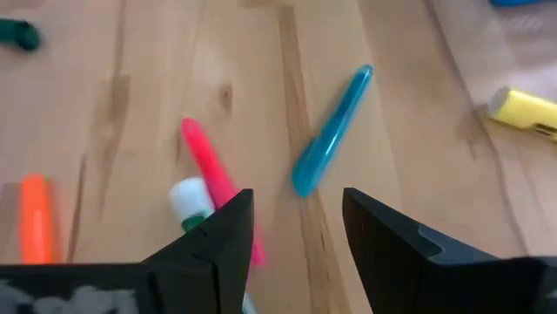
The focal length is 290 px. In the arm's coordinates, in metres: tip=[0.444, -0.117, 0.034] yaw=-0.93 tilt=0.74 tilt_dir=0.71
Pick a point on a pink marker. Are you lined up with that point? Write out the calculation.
Pink marker: at (209, 166)
Spot straight below the gripper: (302, 219)
Gap right in the image ≈ -0.048 m
Gap up in the image ≈ 0.026 m
Image right, in the arm's axes = (cos(yaw), sin(yaw)) = (cos(-0.93), sin(-0.93)) = (0.598, -0.802)
Image up, in the arm's axes = (-sin(yaw), cos(yaw)) = (0.802, 0.598)
Move = gap right * image right + gap up * image up = -0.048 * (0.598, -0.802) + 0.026 * (0.802, 0.598) = (-0.008, 0.054) m
Target = tip + move = (0.444, -0.117) + (-0.008, 0.054) = (0.436, -0.063) m
Distance to move = sqrt((-0.008)^2 + 0.054^2) = 0.055 m
Lined up (within 0.02 m)? 0.055 >= 0.02, so no
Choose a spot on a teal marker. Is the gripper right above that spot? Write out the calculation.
Teal marker: at (331, 130)
Spot straight below the gripper: (302, 219)
Gap right in the image ≈ 0.017 m
Gap up in the image ≈ 0.048 m
Image right, in the arm's axes = (cos(yaw), sin(yaw)) = (cos(-0.93), sin(-0.93)) = (0.598, -0.802)
Image up, in the arm's axes = (-sin(yaw), cos(yaw)) = (0.802, 0.598)
Move = gap right * image right + gap up * image up = 0.017 * (0.598, -0.802) + 0.048 * (0.802, 0.598) = (0.049, 0.015) m
Target = tip + move = (0.444, -0.117) + (0.049, 0.015) = (0.493, -0.102) m
Distance to move = sqrt(0.049^2 + 0.015^2) = 0.051 m
Lined up (within 0.02 m)? 0.051 >= 0.02, so no
